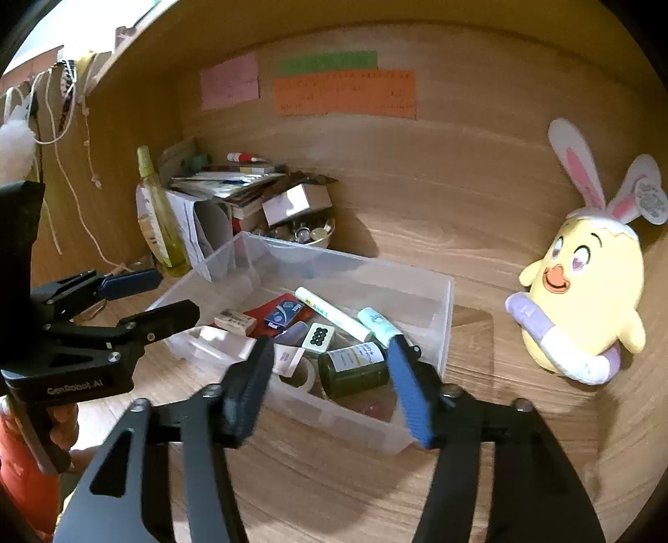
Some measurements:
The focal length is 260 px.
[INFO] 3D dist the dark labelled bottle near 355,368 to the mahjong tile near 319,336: 2.7 in
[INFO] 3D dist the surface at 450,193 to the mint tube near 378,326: 7.5 in
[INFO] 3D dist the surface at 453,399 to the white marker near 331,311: 8.6 in
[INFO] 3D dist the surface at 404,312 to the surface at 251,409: 9.0 in
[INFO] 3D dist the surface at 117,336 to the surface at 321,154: 13.3 in
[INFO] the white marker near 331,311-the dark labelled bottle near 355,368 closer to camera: The dark labelled bottle
